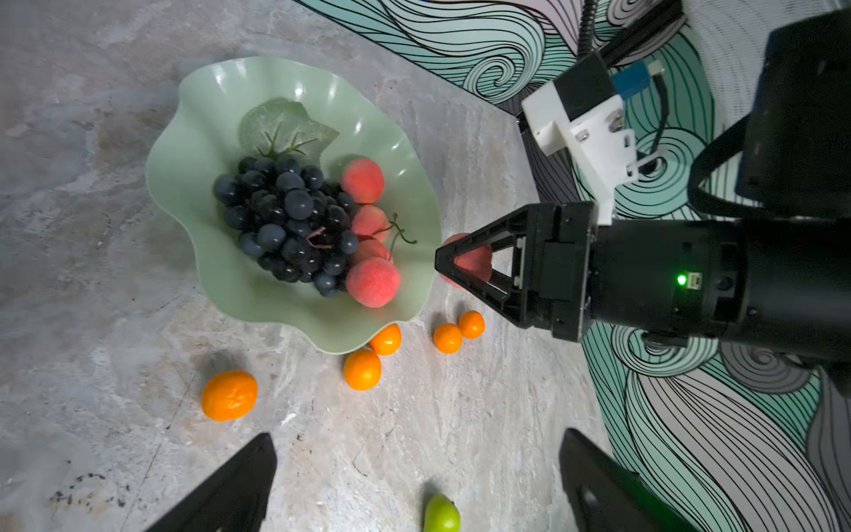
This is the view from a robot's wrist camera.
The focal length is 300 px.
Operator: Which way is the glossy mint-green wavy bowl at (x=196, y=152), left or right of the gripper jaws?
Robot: left
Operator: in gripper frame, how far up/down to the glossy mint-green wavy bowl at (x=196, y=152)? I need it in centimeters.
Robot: The TCP, moving up or down in the gripper's frame to center on the glossy mint-green wavy bowl at (x=196, y=152), needs to go 6.6 centimeters up.
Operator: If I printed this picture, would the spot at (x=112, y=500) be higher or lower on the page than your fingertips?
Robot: In the picture, the spot at (x=112, y=500) appears lower than the fingertips.
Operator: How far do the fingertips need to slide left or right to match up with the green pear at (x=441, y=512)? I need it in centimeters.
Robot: 2.2 centimeters right to line up with the green pear at (x=441, y=512).
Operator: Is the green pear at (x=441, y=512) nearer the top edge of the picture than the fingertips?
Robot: No.
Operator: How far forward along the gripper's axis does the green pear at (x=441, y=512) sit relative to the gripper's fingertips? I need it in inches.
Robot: Something like 3.5 inches.
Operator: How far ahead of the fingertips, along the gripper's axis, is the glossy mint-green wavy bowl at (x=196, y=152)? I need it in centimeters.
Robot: 14.9 centimeters.
